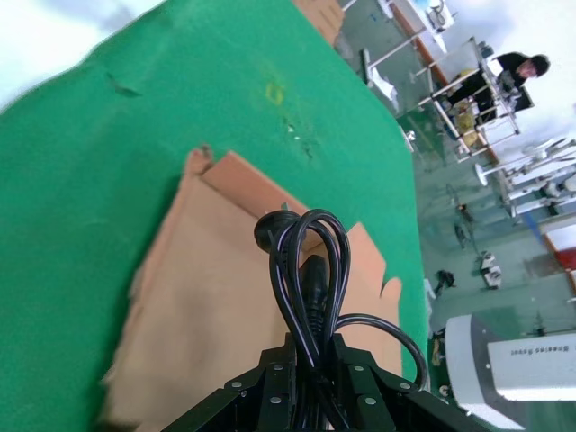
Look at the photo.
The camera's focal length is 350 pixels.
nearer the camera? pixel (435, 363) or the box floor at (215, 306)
The box floor at (215, 306) is closer to the camera.
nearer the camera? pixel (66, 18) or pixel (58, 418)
Pixel (58, 418) is closer to the camera.
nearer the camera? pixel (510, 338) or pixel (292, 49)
Pixel (292, 49) is closer to the camera.
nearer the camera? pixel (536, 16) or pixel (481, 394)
Pixel (481, 394) is closer to the camera.
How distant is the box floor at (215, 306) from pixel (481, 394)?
Around 2.1 metres, point to point.
